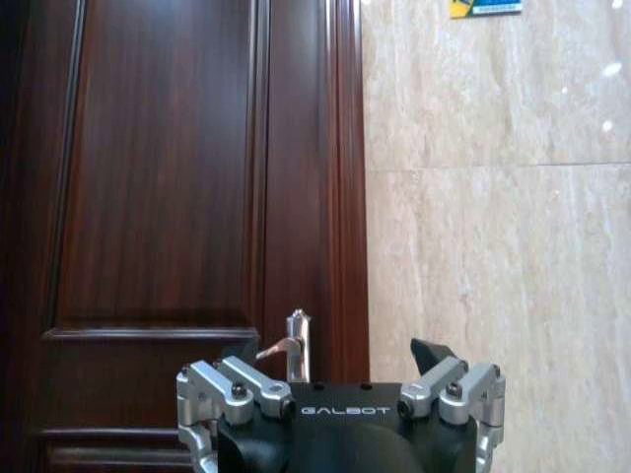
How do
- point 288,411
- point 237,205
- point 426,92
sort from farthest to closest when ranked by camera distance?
point 237,205 > point 426,92 > point 288,411

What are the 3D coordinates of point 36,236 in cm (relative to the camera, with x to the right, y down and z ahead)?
(-58.0, -0.7, 65.8)

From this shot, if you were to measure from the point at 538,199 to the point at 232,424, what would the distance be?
1.764ft

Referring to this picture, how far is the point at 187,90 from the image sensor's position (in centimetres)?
68.0

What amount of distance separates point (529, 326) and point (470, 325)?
0.277 ft

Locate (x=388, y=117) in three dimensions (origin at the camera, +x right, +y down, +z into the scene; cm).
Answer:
(11.9, -15.6, 53.6)

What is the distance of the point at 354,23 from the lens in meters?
0.54

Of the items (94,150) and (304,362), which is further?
(94,150)

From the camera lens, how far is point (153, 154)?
66.6 cm

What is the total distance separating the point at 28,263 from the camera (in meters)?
0.65

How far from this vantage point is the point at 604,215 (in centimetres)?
48.3

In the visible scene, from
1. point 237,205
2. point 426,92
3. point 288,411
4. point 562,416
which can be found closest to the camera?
point 288,411

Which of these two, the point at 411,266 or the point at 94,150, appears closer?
the point at 411,266

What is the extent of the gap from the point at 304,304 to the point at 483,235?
0.31 metres

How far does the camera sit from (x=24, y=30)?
28.29 inches

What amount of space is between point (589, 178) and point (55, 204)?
98.5cm

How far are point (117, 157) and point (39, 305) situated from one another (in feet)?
0.88

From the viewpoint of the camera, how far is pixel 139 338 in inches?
24.04

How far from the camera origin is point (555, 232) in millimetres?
485

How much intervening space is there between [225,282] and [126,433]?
27.2 centimetres

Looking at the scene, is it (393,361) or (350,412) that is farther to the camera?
(393,361)

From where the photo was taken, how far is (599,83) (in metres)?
0.51

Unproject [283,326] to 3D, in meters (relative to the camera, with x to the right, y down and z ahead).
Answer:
(-0.064, 0.118, 0.593)
